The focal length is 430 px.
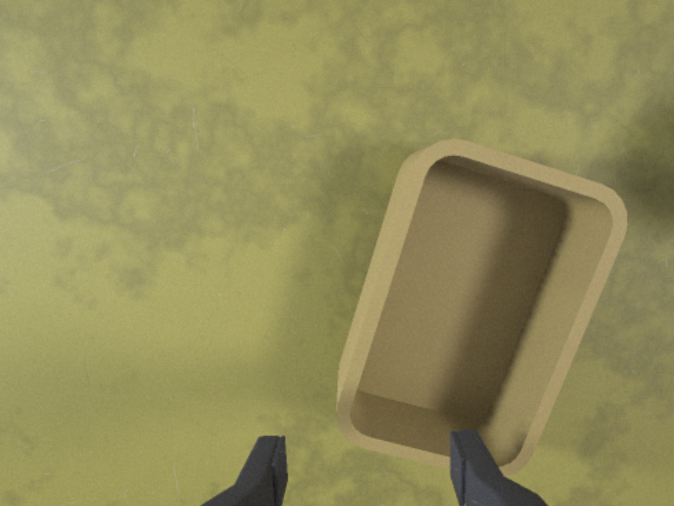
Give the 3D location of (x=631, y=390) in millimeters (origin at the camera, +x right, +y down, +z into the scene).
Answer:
(182, 85, 249)

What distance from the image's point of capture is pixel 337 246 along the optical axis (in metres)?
0.240

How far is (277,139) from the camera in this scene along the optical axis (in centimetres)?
23.1

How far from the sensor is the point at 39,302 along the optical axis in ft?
0.820

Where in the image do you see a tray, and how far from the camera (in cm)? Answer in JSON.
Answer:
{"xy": [474, 304], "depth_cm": 24.0}

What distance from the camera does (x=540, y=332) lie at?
8.65 inches

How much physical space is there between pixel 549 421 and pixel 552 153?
161 mm

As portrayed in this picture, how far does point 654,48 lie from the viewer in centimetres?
21.7

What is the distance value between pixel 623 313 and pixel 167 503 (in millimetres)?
303

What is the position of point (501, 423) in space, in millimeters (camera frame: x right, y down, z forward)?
(93, 96, 232)

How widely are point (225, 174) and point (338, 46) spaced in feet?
0.289

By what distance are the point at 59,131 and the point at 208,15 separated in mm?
97

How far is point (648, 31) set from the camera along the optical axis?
0.708 feet

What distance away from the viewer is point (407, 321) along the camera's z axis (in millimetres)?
243

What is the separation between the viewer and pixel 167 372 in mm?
255
